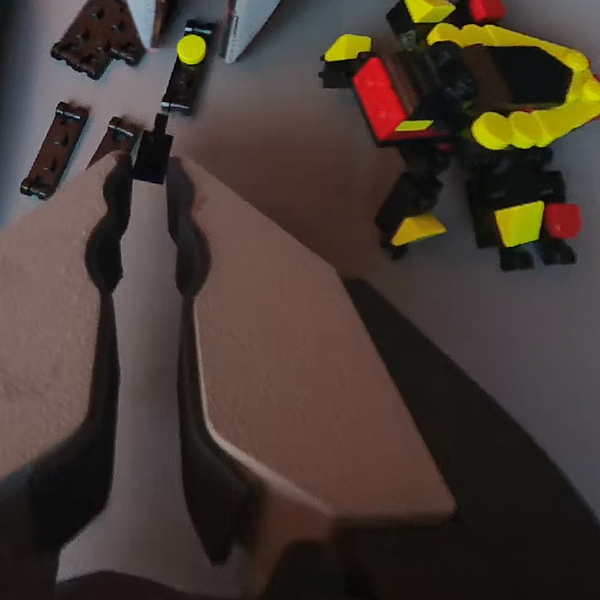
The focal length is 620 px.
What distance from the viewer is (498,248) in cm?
15.2

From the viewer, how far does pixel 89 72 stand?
0.162m

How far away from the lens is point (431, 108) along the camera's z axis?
0.133m

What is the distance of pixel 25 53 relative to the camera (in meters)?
0.166

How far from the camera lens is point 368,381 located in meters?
0.085

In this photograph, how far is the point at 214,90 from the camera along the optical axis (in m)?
0.168

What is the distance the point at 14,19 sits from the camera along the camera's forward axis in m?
0.167

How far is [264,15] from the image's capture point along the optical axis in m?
0.158
